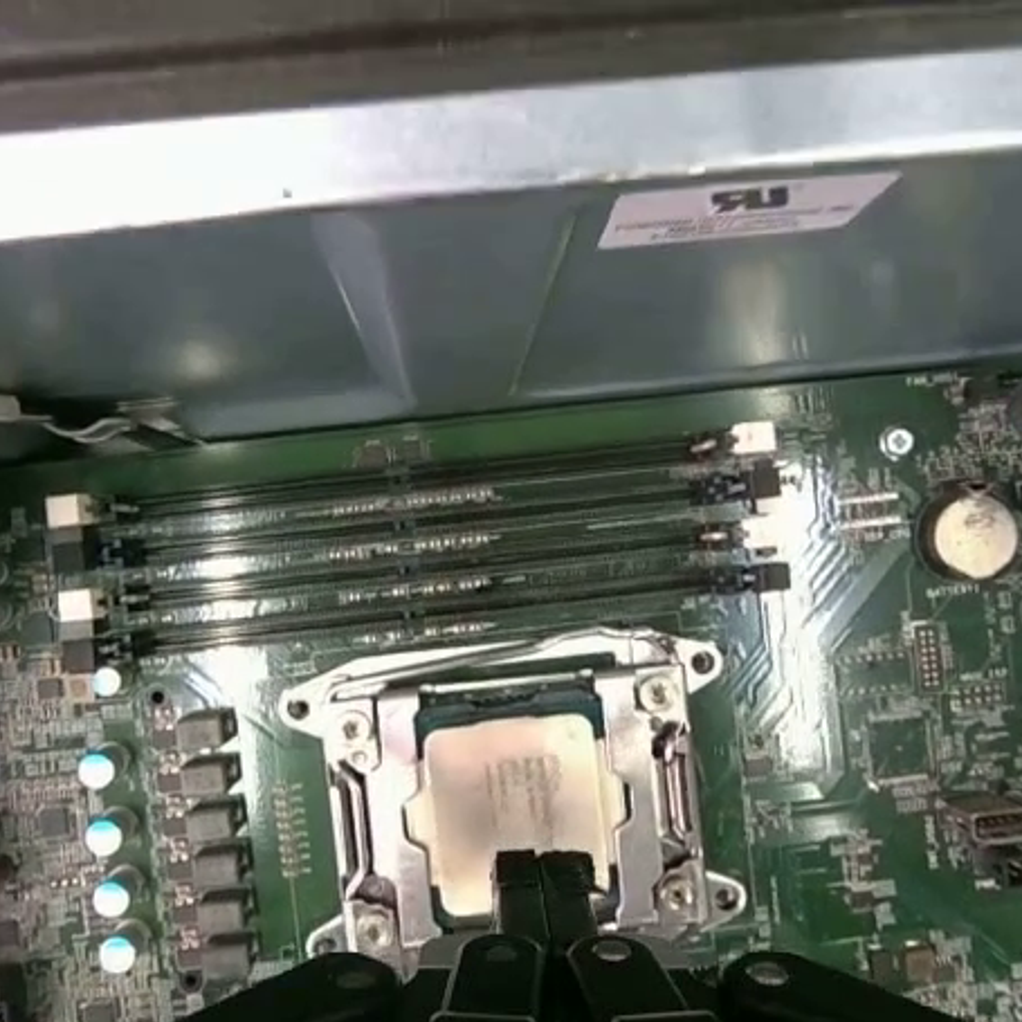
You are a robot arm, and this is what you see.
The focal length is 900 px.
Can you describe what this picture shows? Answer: A black gripper reaches over a computer's motherboard, with a processor in a metal socket frame, a row of long memory slots and a metal case wall behind.
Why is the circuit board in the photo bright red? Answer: The circuit board is green, not red.
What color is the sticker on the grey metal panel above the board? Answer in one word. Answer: White
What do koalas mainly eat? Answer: Koalas mainly eat eucalyptus leaves.
The object at (358, 791) — depth? I need it in centimeters. Answer: 20.1 cm
4.9 cm: is the coin battery at (966, 535) wider than that? Answer: no
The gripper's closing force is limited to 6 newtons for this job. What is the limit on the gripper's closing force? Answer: The closing force is limited to 6 newtons.
